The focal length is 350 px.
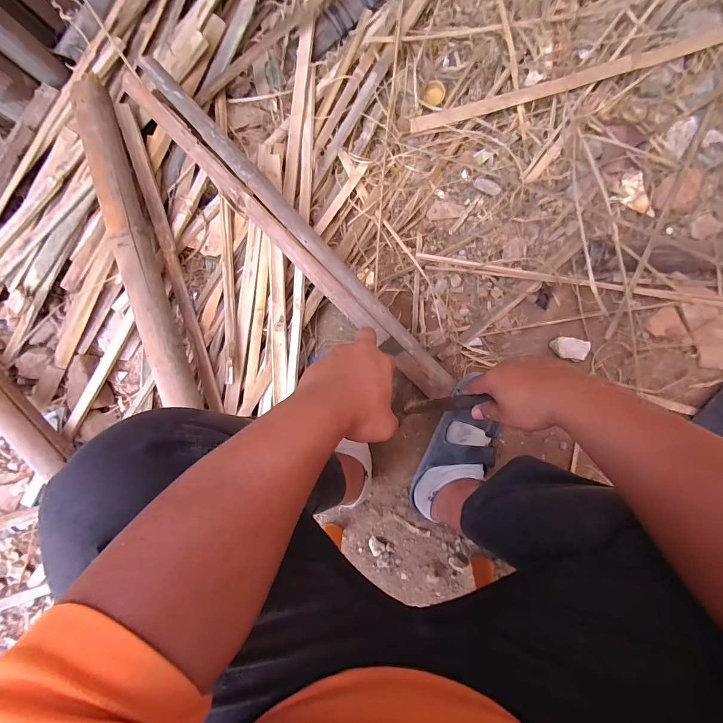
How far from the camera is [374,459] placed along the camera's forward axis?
2.183ft

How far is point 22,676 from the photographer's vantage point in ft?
0.530

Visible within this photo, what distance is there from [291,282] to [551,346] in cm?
48.3

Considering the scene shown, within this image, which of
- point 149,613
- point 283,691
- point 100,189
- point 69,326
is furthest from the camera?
point 69,326

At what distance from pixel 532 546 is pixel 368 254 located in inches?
20.24

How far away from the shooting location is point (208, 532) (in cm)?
20.5

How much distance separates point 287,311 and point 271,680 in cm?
48.8

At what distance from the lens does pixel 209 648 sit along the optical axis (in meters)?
0.201

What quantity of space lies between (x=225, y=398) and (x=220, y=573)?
470mm

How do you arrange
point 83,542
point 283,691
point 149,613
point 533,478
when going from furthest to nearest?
point 533,478
point 283,691
point 83,542
point 149,613

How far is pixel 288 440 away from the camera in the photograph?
10.38 inches

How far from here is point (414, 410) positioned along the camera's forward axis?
20.25 inches

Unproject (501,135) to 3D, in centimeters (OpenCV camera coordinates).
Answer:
(24.2, -39.1, 61.1)

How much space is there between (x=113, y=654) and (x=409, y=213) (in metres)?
0.641

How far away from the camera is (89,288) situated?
617 millimetres

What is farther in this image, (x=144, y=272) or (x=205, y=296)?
(x=205, y=296)

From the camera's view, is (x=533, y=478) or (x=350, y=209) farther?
(x=350, y=209)

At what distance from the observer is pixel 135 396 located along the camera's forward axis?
2.134 feet

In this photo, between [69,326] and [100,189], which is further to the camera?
[69,326]

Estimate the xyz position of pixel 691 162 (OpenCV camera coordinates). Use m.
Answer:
(0.541, -0.326, 0.579)

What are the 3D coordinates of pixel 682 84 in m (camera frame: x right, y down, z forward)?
(0.536, -0.463, 0.590)

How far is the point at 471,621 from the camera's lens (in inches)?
13.44

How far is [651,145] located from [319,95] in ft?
1.844
